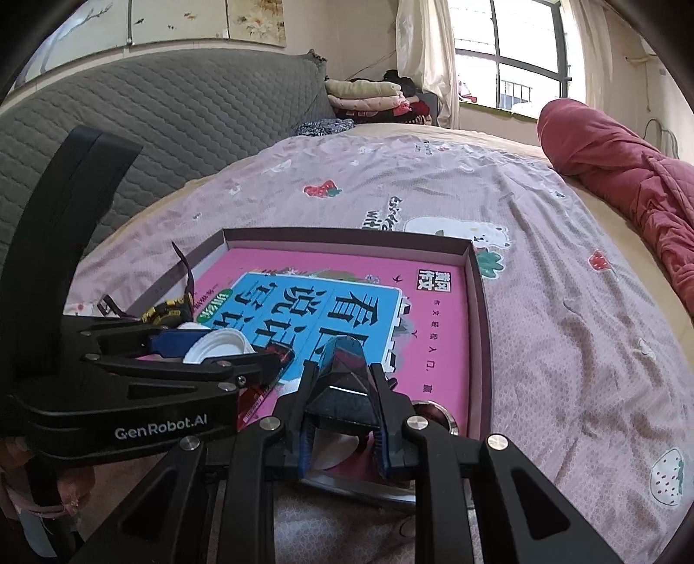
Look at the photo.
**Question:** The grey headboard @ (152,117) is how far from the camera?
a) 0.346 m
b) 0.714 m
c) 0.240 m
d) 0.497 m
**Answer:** d

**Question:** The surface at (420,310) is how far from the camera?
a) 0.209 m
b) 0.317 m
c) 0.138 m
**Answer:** a

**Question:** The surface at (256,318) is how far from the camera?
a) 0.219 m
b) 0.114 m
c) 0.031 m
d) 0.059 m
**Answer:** a

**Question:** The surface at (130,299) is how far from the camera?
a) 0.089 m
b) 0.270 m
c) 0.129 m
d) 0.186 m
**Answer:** b

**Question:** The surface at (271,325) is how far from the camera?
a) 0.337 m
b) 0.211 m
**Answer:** b

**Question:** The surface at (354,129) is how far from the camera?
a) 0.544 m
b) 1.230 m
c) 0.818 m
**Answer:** b

